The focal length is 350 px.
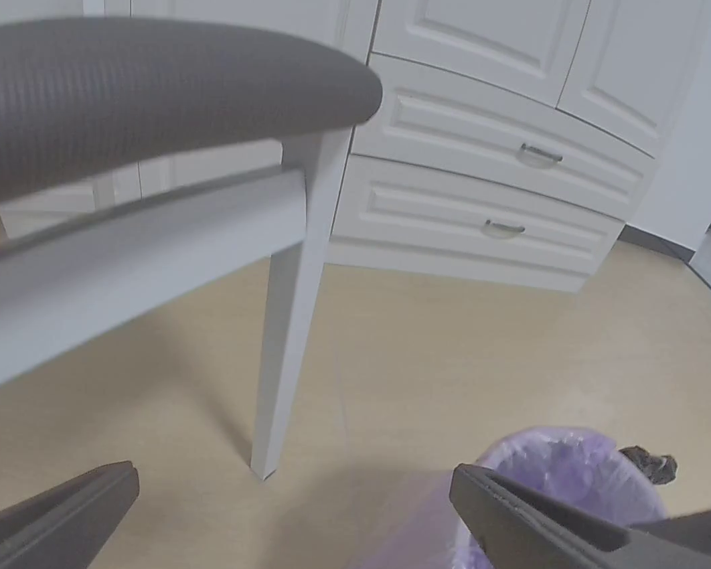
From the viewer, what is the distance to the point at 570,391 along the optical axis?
661mm

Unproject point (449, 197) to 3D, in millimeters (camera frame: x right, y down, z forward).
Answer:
(201, -183, 727)

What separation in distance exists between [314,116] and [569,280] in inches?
42.04

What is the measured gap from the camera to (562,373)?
701mm

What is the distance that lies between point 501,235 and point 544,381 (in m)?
0.345

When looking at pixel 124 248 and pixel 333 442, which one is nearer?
pixel 124 248

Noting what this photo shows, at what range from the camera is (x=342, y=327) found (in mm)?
651

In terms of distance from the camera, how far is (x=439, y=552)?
0.184 m

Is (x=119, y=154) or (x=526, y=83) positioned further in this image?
(x=526, y=83)

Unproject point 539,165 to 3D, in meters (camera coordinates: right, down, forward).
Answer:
(0.399, -0.253, 0.700)

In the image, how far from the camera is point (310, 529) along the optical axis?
357mm

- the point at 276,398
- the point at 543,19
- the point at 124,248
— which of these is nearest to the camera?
the point at 124,248

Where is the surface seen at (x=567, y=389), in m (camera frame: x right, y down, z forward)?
(0.448, 0.210, 0.663)

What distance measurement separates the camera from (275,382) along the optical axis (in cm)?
26.6

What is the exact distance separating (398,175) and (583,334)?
63.8cm

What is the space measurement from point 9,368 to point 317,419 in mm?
448

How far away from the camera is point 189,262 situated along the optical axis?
0.128 m

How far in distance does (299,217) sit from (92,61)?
0.130m

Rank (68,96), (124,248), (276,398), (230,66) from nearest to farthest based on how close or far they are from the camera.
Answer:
(68,96) → (230,66) → (124,248) → (276,398)

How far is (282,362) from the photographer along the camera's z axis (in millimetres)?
249

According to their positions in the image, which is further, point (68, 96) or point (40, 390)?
point (40, 390)

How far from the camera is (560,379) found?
682mm

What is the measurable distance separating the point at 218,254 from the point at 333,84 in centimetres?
8.1
